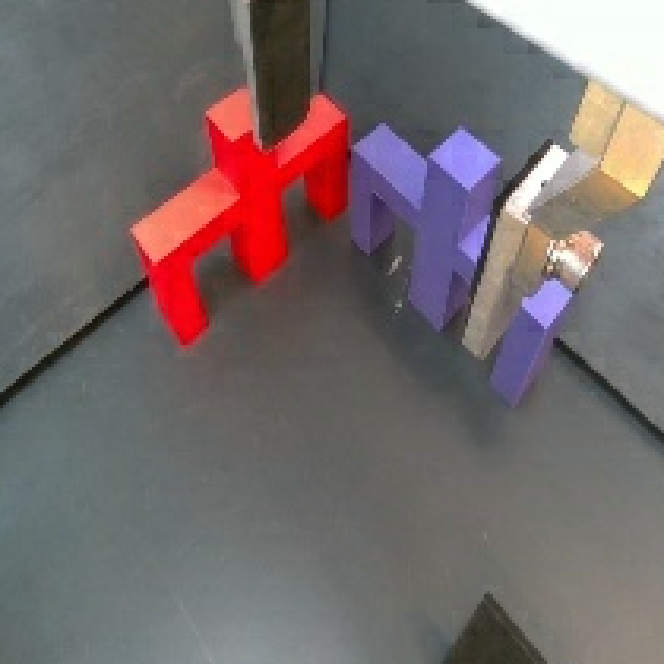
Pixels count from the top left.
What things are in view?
A red block, a purple-blue block, parts of a gripper with a metal screw, and a dark grey surface with dark walls.
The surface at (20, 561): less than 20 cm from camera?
No.
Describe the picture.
A red block and a purple-blue block of similar branching shape stand near the corner of a dark grey bin, with gripper parts close to them.
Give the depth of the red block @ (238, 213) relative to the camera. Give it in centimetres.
32.5
